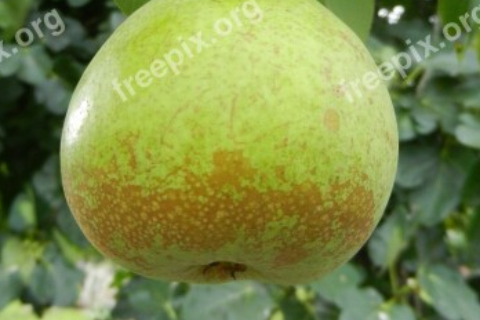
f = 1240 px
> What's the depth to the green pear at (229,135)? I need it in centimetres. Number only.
25.5
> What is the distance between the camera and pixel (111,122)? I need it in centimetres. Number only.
26.5
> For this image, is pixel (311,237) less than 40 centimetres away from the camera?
yes
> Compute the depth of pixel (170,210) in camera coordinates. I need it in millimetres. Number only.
259
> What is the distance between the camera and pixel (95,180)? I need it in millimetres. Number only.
268
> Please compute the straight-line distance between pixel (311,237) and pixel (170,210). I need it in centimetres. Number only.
3.1
